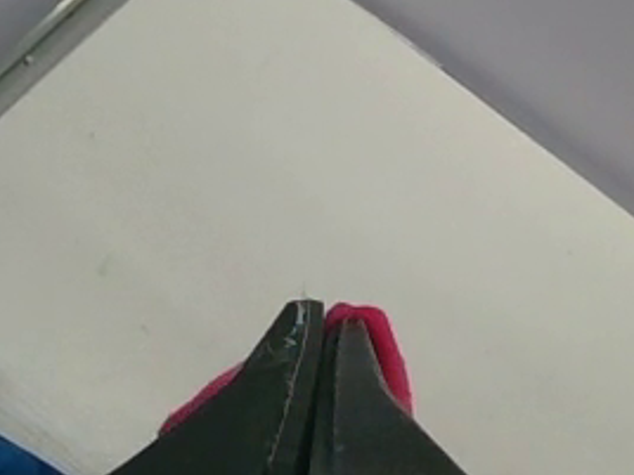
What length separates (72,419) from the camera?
18.42 inches

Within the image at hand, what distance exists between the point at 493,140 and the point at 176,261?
0.738 ft

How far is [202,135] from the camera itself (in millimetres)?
549

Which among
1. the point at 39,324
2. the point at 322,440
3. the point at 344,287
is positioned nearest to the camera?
the point at 322,440

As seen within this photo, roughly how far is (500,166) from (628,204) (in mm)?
94

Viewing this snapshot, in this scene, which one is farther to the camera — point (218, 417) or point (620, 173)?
point (620, 173)

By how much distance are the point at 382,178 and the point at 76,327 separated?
202mm

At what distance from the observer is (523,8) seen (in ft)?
1.78

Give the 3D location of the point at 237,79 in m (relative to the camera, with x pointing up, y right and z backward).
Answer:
(0.097, -0.048, -0.571)

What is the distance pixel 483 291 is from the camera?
55.8cm

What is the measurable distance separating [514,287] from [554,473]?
112 millimetres

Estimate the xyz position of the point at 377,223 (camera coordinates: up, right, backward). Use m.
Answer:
(0.008, 0.037, -0.557)

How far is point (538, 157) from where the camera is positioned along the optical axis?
1.994 ft

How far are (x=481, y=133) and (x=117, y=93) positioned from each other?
0.23 metres

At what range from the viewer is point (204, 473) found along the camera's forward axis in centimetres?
8.3

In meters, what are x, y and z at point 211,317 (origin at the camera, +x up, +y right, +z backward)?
(-0.043, -0.056, -0.507)

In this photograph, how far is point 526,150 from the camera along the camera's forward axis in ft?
2.00

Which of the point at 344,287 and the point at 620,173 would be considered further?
the point at 620,173

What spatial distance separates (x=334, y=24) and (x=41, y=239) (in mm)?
236

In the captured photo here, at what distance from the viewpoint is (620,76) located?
541 millimetres

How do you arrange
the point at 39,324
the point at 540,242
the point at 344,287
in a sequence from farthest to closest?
the point at 540,242 → the point at 344,287 → the point at 39,324

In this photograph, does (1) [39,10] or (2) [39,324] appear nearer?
(2) [39,324]

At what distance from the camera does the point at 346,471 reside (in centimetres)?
8.3
